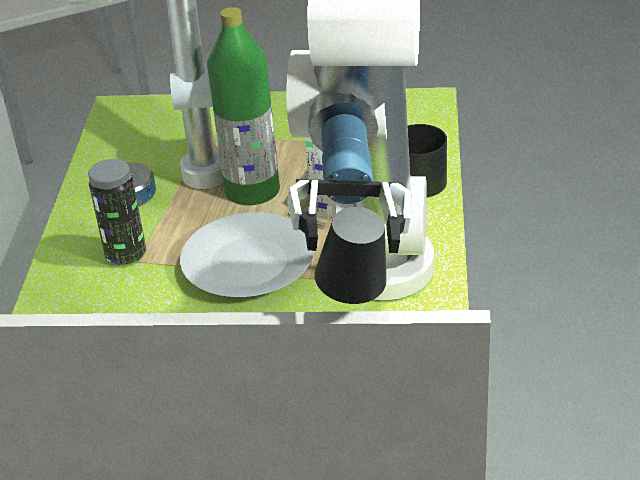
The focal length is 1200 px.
> Please give distance of the jar located at (117, 211) from the cup located at (353, 257). (Unit: feet) No need to be exact. Tell me briefly.
Around 2 ft, point to point.
> Please give distance of the plate located at (245, 255) from the spot at (33, 312). (Unit: feet) No need to be exact. Tell me briefly.
Around 1 ft, point to point.
> Please give distance of the bottle located at (243, 113) from the spot at (294, 11). (Unit: feet) No need to be exact. Tell me briefly.
Around 8 ft, point to point.
> Please give distance of the spot at (37, 18) from the spot at (246, 242). (Unit: feet) No need to be exact. Tell me briefly.
Around 6 ft, point to point.
> Please give distance of the spot at (373, 136) from the spot at (592, 365). (Unit: feet) No need to be exact. Tell me briefly.
Around 5 ft, point to point.
